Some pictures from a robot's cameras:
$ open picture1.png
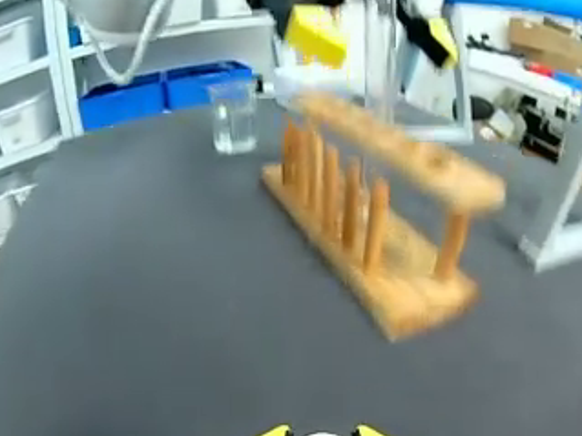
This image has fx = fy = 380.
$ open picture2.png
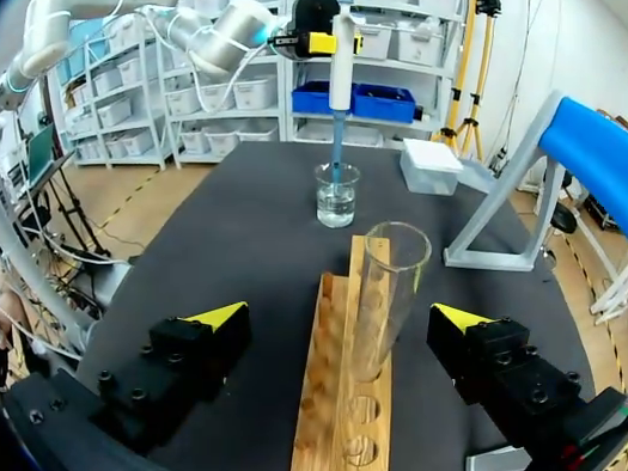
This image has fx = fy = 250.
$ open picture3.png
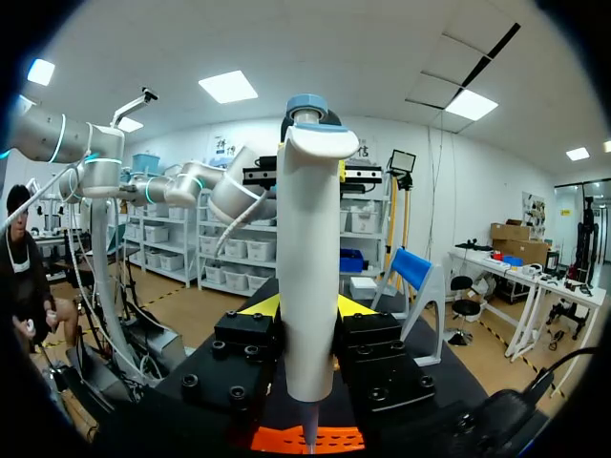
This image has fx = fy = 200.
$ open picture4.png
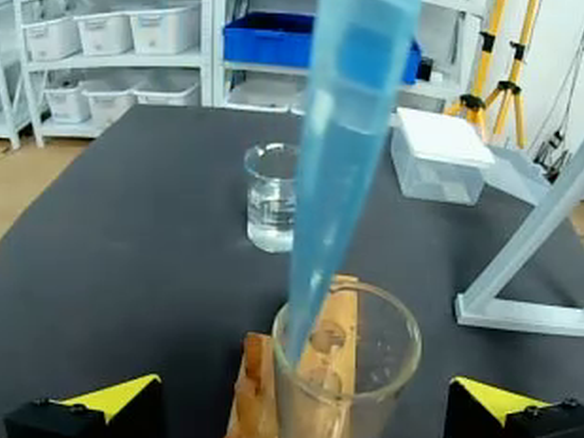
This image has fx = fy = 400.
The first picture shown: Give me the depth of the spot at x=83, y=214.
around 0.380 metres

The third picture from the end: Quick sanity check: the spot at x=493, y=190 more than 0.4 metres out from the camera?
no

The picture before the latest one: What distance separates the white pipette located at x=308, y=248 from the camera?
around 0.108 metres

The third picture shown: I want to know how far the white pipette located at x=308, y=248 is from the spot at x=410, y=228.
around 2.815 metres

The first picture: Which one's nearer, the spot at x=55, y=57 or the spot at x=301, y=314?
the spot at x=301, y=314

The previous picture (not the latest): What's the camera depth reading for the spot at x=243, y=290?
around 2.329 metres

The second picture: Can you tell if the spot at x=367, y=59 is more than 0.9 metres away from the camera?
yes

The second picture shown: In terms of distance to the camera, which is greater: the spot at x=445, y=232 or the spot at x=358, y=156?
the spot at x=358, y=156

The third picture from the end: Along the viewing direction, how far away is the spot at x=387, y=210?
around 0.422 metres

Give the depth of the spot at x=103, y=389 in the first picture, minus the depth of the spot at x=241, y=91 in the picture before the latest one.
-1.826 metres

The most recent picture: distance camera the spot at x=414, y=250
around 0.387 metres

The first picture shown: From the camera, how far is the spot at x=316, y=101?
around 0.354 metres

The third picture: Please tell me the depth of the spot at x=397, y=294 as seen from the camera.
around 0.857 metres

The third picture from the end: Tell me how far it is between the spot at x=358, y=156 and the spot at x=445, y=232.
around 0.304 metres

